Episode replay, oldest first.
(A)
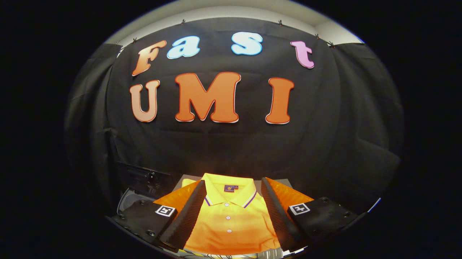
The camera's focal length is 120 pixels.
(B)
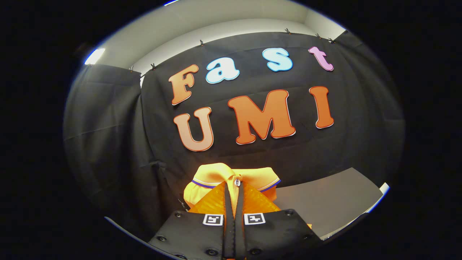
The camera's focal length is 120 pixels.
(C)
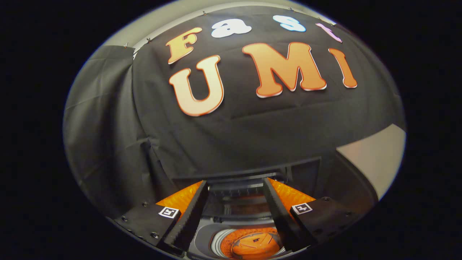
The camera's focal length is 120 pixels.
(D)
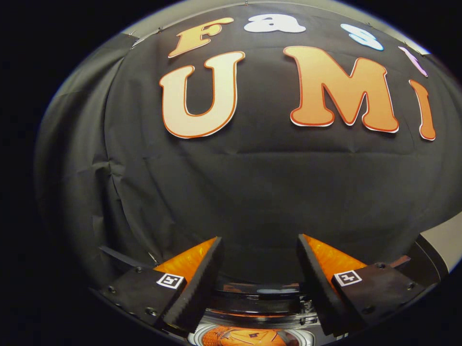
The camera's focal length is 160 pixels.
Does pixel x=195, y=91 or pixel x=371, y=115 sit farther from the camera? pixel x=195, y=91
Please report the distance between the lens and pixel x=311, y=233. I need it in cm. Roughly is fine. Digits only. 45
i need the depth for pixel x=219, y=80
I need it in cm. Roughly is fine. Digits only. 41
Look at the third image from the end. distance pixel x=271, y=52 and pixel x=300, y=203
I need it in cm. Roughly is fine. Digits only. 102
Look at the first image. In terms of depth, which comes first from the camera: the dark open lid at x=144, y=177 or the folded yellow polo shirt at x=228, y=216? folded yellow polo shirt
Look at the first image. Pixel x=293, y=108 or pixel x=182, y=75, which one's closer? pixel x=182, y=75
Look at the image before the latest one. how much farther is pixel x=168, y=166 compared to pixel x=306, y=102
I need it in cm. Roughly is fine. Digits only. 20
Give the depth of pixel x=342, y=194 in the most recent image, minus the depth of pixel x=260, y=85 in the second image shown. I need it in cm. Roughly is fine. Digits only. -29
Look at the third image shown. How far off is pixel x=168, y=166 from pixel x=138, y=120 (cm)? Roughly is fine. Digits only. 39
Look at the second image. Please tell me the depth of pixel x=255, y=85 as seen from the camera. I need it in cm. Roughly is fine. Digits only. 69
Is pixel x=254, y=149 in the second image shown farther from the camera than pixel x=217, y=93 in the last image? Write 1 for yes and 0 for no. 1
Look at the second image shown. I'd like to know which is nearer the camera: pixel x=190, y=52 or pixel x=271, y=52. pixel x=271, y=52
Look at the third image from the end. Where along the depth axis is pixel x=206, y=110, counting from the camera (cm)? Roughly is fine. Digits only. 76
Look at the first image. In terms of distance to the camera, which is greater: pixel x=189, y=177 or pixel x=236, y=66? pixel x=236, y=66
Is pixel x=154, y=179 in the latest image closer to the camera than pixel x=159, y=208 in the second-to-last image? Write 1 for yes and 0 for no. 0
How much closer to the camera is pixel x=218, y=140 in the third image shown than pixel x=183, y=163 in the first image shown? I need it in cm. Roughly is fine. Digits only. 14
